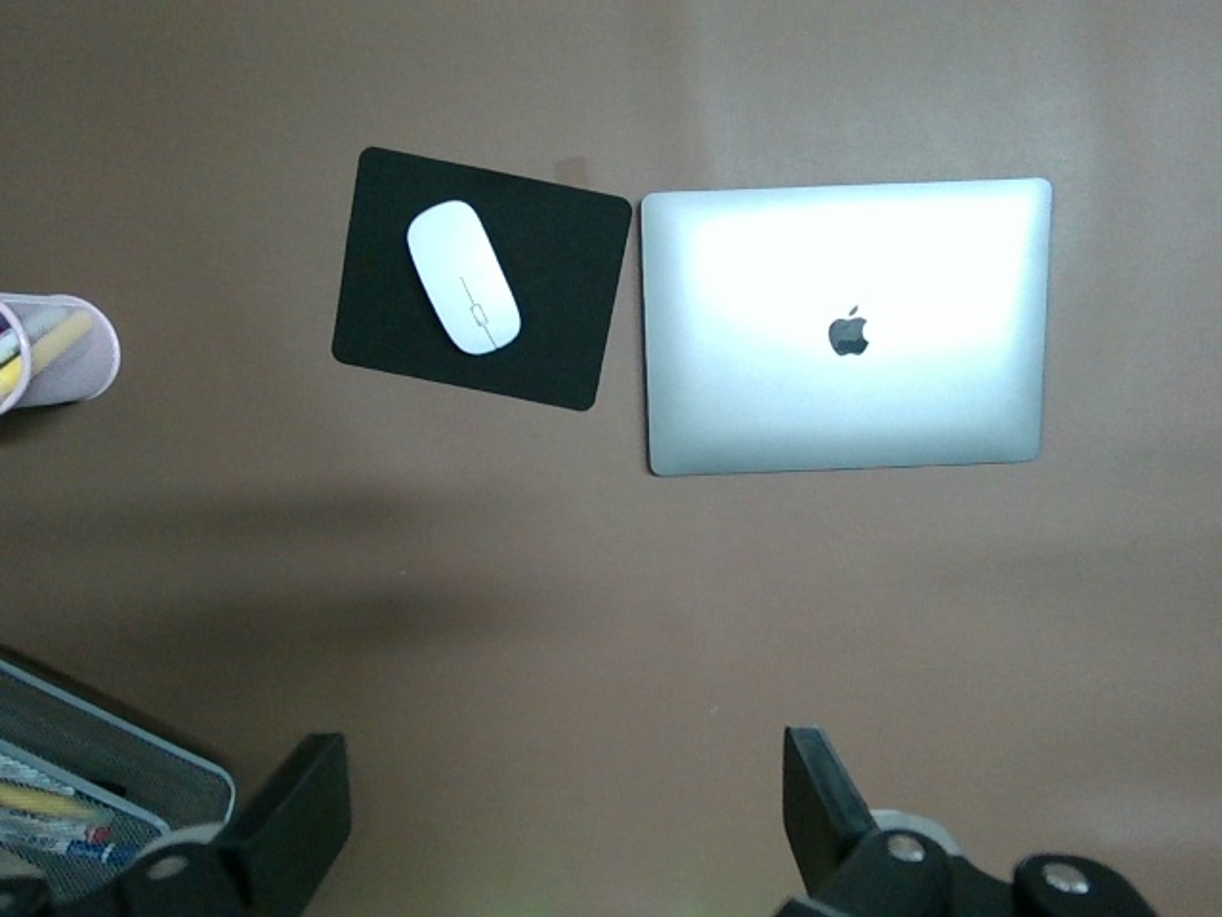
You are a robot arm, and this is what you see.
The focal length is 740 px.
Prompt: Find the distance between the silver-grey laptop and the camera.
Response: 556 mm

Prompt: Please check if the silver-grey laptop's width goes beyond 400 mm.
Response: no

